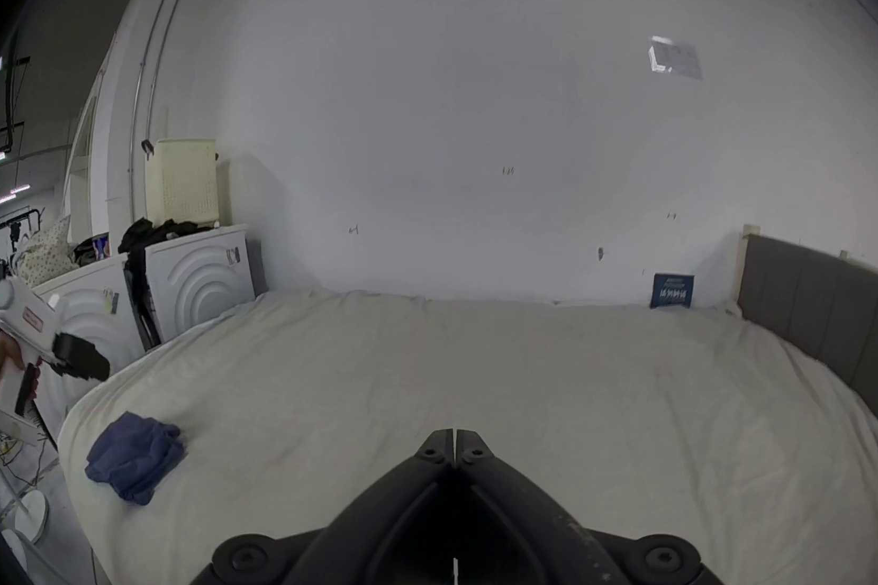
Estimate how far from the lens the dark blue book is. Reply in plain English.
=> Maybe 96.8cm.
